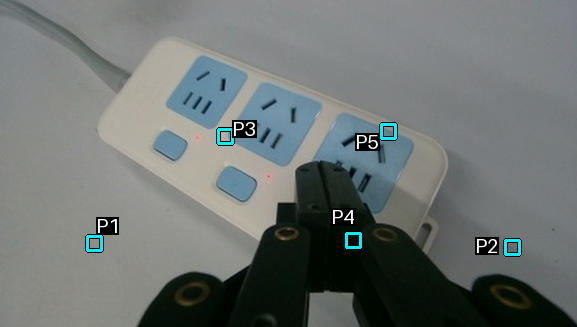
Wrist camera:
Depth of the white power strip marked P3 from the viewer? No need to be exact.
14 centimeters.
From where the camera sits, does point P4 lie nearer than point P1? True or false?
True.
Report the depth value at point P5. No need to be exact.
12 centimeters.
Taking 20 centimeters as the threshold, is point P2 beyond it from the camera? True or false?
False.
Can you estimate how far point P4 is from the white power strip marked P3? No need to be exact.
9 centimeters.
